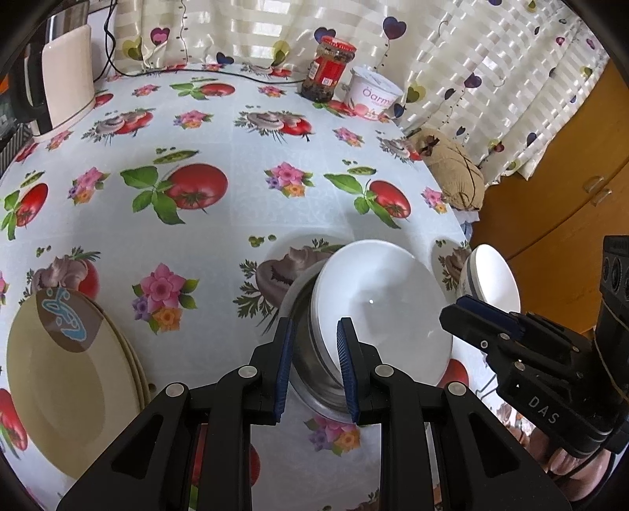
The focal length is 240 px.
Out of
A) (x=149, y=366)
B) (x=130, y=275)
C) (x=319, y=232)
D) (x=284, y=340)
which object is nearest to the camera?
(x=284, y=340)

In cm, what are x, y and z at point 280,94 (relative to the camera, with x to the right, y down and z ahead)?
(-6.1, -31.6, 36.7)

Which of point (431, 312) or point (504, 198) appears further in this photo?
point (504, 198)

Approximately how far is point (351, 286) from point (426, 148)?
603mm

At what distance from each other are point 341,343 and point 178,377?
0.414 feet

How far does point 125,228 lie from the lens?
0.567 ft

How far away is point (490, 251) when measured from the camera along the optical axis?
9.96 inches

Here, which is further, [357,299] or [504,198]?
[504,198]

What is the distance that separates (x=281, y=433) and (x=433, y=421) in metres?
0.13

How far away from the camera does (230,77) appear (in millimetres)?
354

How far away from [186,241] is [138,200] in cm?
7.5

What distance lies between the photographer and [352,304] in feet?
0.56

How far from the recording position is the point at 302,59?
39.4cm

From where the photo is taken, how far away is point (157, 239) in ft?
0.59

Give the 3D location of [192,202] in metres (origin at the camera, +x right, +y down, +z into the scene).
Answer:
(-0.117, -0.060, 0.209)

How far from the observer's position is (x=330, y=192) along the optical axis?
0.28 m

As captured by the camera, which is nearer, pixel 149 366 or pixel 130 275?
pixel 149 366

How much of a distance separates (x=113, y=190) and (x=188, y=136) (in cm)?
11.8

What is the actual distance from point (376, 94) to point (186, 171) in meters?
0.37

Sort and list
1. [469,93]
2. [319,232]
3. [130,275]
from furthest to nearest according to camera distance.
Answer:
[469,93], [319,232], [130,275]

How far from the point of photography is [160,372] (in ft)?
0.46

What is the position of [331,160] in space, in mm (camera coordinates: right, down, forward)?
(26, -140, 307)

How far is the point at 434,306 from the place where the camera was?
0.17 meters
